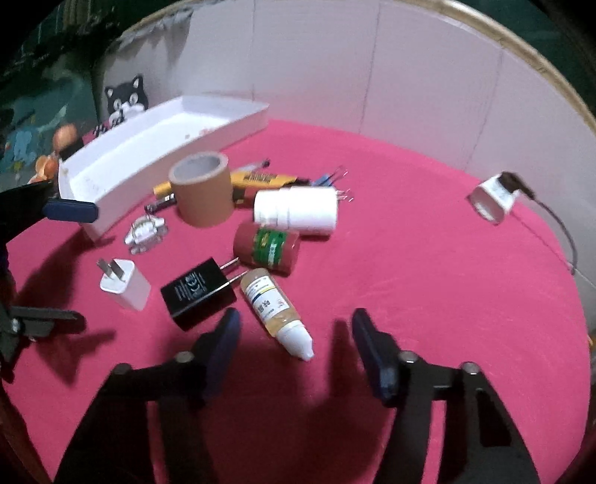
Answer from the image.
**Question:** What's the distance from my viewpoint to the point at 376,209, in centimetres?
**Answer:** The camera is 21.2 centimetres from the point at 376,209.

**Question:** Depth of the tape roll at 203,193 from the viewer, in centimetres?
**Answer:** Depth: 16.1 centimetres.

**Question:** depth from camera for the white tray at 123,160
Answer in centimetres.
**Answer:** About 27.0 centimetres.

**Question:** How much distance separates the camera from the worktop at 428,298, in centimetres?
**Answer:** Close to 15.3 centimetres.

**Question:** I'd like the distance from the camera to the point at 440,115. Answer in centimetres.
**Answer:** It's roughly 22.8 centimetres from the lens.

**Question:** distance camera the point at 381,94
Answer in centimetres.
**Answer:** The depth is 24.7 centimetres.

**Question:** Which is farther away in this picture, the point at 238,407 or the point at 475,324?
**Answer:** The point at 475,324 sits farther back.

